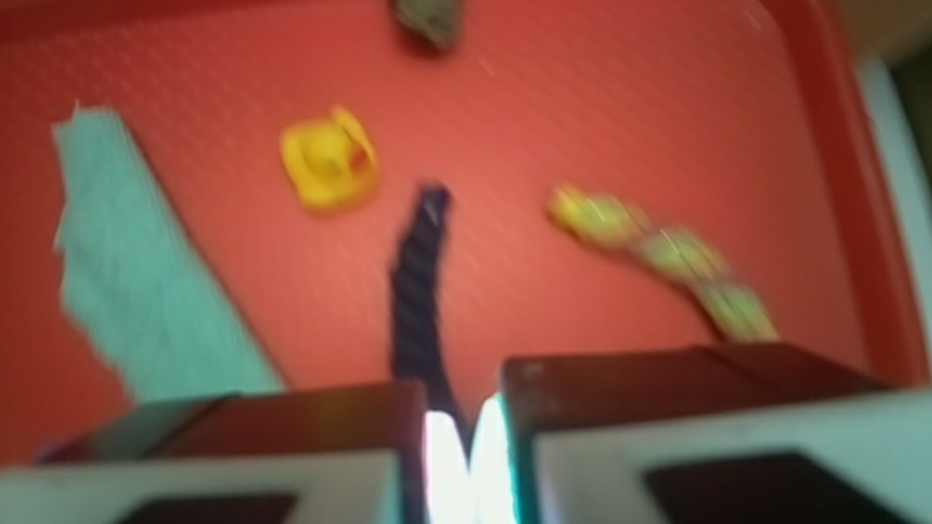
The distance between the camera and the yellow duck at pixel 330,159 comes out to 7 inches.
